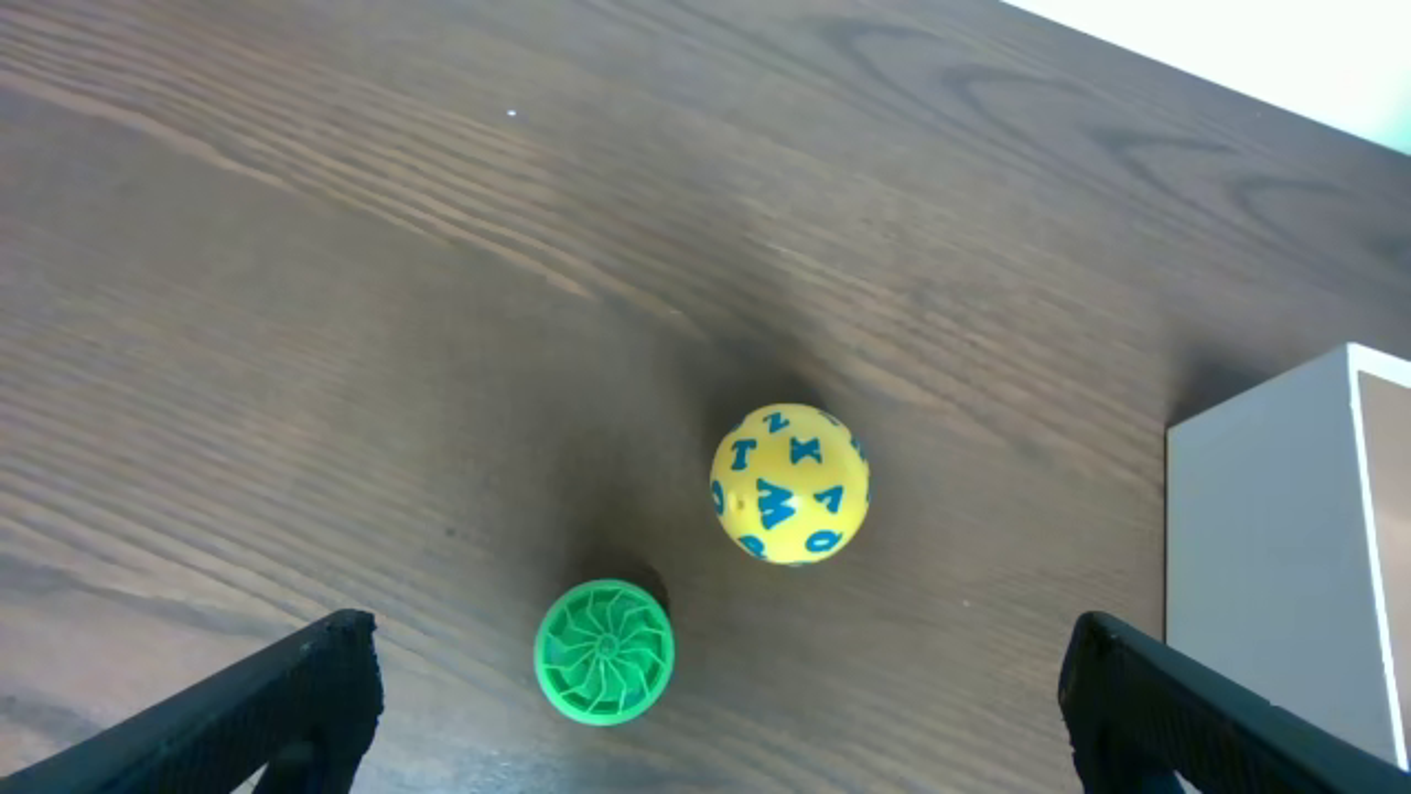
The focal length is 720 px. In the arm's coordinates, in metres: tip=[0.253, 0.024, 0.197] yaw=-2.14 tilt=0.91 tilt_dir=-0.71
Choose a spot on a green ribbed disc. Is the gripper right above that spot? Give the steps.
Green ribbed disc: pixel (605, 647)
Spot straight below the gripper: (612, 704)
Offset right in the picture ≈ -0.004 m
Offset up in the picture ≈ 0.020 m
Picture right, in the arm's axes = (cos(yaw), sin(yaw)) = (cos(-2.14), sin(-2.14)) = (-0.539, -0.842)
Picture up, in the arm's axes = (-sin(yaw), cos(yaw)) = (0.842, -0.539)
Move = offset right · picture right + offset up · picture up = -0.004 · (-0.539, -0.842) + 0.020 · (0.842, -0.539) = (0.019, -0.007) m
Target = tip + move = (0.253, 0.024) + (0.019, -0.007) = (0.272, 0.017) m
Distance to move = √(0.019² + (-0.007)²) = 0.02025 m
Lined up (within 0.02 m)? 0.02025 ≥ 0.02, so no
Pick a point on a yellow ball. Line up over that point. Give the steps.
Yellow ball: pixel (790, 473)
Spot straight below the gripper: (612, 704)
Offset right in the picture ≈ 0.058 m
Offset up in the picture ≈ 0.079 m
Picture right, in the arm's axes = (cos(yaw), sin(yaw)) = (cos(-2.14), sin(-2.14)) = (-0.539, -0.842)
Picture up, in the arm's axes = (-sin(yaw), cos(yaw)) = (0.842, -0.539)
Move = offset right · picture right + offset up · picture up = 0.058 · (-0.539, -0.842) + 0.079 · (0.842, -0.539) = (0.035, -0.091) m
Target = tip + move = (0.253, 0.024) + (0.035, -0.091) = (0.288, -0.067) m
Distance to move = √(0.035² + (-0.091)²) = 0.097 m
Lined up to begin with (within 0.02 m)? 0.097 ≥ 0.02, so no
